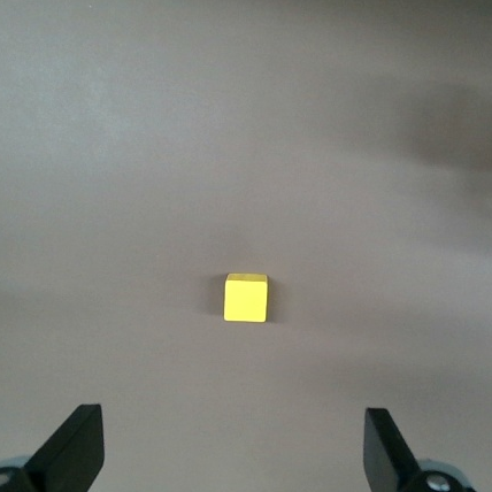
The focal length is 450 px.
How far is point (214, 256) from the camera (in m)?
0.565
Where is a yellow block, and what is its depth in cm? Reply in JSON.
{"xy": [245, 298], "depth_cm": 52.0}
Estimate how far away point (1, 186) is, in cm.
55.5
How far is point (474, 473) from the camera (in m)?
0.604
